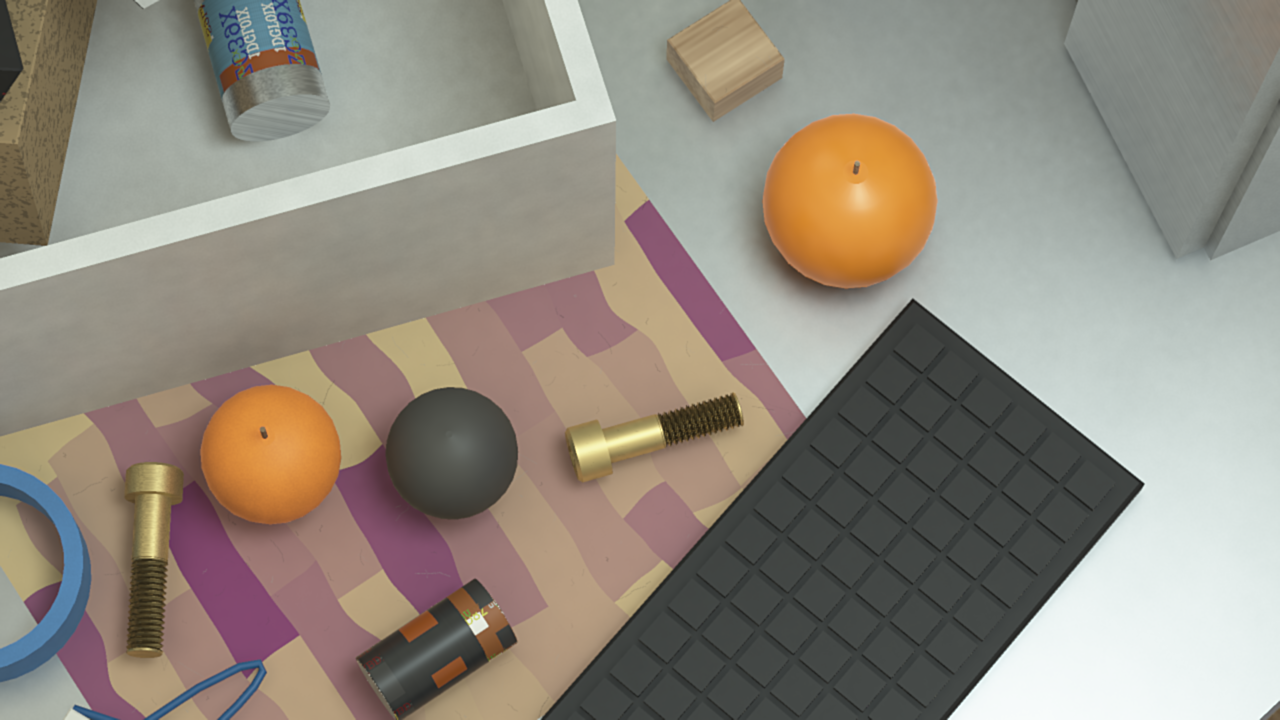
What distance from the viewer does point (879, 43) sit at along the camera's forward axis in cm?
151.2

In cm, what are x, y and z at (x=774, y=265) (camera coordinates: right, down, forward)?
(6.0, -4.2, 147.8)

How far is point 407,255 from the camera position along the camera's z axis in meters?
1.39

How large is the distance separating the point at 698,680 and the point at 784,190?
0.700 ft

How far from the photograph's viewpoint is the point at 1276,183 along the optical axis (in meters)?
1.41

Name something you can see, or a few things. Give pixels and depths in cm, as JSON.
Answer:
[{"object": "block", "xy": [725, 58], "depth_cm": 148.4}, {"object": "ball", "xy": [451, 453], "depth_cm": 139.1}]

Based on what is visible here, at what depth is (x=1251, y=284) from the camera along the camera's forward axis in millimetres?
1478

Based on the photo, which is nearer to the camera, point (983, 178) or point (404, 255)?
point (404, 255)

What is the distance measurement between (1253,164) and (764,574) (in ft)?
0.88

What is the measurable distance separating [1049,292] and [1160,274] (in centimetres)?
5.1

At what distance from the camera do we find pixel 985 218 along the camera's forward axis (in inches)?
58.52

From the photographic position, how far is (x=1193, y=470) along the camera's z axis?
145.1 cm

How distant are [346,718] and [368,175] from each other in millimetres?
249

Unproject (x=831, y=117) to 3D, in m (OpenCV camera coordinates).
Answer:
(0.083, -0.106, 1.444)

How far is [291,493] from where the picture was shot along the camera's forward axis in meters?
1.40

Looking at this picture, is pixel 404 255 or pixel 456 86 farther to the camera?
pixel 456 86

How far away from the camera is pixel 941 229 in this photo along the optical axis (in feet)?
4.87
